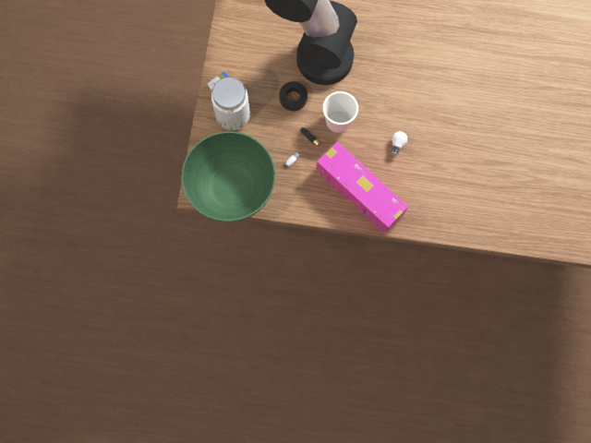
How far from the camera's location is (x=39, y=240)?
87.30 inches

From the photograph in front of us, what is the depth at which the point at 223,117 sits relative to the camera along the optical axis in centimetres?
157.2

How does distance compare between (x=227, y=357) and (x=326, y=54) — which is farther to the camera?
(x=227, y=357)

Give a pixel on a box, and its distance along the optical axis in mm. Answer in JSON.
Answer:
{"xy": [361, 187], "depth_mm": 1550}

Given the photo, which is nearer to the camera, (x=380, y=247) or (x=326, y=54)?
(x=326, y=54)

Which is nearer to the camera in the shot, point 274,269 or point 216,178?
point 216,178

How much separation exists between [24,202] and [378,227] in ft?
3.920

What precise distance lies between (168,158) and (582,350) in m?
1.354

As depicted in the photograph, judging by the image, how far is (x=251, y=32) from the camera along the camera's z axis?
1702 mm

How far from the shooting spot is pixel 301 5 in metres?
1.392

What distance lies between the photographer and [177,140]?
2.300m

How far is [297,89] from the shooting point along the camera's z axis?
164.9cm

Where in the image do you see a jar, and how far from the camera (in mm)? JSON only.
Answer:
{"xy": [230, 103], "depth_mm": 1525}

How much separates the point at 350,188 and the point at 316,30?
328 millimetres

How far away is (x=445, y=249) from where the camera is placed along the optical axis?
2.227 meters

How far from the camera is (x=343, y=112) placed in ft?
5.411

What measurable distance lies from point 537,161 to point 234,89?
0.682 meters

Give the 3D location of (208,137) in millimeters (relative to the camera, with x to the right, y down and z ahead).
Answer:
(-182, -174, 1549)

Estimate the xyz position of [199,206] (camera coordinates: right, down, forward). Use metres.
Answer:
(-0.200, -0.032, 1.556)
